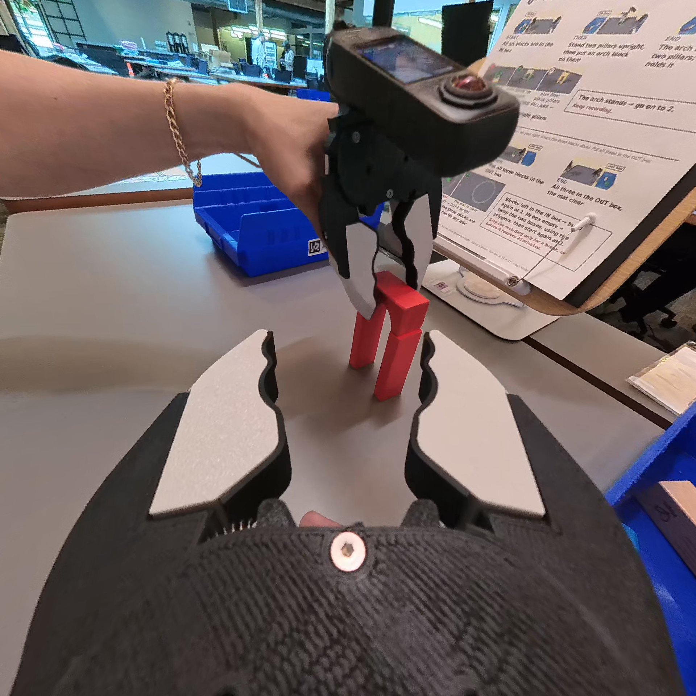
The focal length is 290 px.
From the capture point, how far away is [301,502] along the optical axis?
23.5cm

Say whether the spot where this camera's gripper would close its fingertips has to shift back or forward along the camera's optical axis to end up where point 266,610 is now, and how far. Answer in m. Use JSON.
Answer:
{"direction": "back", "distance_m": 0.102}

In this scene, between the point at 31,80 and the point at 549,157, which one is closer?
the point at 31,80

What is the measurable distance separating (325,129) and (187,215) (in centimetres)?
57.2

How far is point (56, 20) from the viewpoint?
4.424m

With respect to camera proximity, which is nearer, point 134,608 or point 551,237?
point 134,608

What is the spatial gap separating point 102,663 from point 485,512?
65mm

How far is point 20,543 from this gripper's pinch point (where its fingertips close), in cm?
26.8

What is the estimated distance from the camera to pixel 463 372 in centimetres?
9.8

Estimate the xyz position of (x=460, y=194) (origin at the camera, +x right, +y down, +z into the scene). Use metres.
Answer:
(0.153, -0.210, 0.399)

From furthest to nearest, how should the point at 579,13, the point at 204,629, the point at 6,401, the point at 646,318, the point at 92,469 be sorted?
the point at 646,318 → the point at 579,13 → the point at 6,401 → the point at 92,469 → the point at 204,629

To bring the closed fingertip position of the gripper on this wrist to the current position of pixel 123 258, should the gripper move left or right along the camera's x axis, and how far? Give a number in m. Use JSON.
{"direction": "left", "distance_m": 0.373}

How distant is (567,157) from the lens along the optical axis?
0.318 m

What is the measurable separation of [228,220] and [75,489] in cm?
50.5

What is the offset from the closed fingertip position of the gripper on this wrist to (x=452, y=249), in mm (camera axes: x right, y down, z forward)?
(136, -121, 237)

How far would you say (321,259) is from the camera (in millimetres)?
544

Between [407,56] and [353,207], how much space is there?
0.080m

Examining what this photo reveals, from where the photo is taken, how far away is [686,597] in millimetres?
210

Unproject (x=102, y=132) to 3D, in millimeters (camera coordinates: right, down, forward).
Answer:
(-171, -150, 203)

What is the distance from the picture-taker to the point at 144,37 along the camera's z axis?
4.899 meters

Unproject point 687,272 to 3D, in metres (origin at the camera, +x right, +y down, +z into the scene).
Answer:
(1.581, -0.352, 1.361)

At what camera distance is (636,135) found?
281 mm

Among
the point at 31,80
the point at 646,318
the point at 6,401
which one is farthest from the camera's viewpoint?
the point at 646,318

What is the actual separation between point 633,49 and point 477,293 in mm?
293

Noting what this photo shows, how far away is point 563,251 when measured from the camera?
31.1cm

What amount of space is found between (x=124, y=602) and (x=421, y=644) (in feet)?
0.153

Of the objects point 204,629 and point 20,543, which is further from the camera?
point 20,543
